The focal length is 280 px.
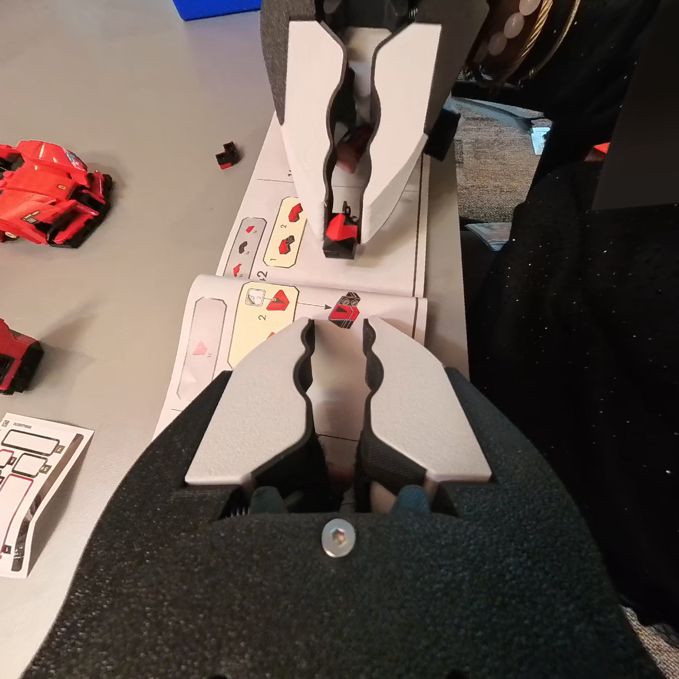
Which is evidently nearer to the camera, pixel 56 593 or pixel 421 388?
pixel 421 388

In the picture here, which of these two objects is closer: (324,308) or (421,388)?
(421,388)

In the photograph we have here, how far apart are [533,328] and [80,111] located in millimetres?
402

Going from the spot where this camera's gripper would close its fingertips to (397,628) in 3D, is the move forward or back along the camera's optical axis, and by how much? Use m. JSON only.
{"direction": "back", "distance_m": 0.104}

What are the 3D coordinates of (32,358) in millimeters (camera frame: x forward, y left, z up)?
(160, 172, -10)

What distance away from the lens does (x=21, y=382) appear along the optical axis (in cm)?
15.3

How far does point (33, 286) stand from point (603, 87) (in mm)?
440

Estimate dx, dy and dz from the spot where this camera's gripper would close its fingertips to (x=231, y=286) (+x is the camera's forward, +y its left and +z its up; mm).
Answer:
(10, 59, 20)

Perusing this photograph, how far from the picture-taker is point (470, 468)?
0.065 m

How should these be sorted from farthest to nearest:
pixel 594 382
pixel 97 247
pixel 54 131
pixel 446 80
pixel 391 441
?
pixel 54 131 → pixel 97 247 → pixel 594 382 → pixel 446 80 → pixel 391 441

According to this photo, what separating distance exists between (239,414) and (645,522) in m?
0.204

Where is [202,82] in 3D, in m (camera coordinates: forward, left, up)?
(0.252, 0.121, 0.227)

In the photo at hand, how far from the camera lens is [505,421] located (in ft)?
0.248

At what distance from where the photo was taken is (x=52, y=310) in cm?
17.6

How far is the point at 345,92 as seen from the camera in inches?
5.50

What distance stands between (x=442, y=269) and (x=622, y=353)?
110mm

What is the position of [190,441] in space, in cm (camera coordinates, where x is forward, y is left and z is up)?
(7.2, 3.8, -2.6)

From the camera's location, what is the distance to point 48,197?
0.180m

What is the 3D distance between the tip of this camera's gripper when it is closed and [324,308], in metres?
0.012

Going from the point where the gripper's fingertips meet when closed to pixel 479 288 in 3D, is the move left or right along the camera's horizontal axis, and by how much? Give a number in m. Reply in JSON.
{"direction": "right", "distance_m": 0.127}

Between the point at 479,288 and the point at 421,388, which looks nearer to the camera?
the point at 421,388

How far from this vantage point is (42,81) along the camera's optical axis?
261mm

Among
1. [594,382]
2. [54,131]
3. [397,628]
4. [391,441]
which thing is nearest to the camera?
[397,628]

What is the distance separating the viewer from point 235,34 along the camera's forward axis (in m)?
0.276

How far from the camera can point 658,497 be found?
0.139 metres

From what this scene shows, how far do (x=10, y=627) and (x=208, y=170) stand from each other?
269mm

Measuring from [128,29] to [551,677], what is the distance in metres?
0.495
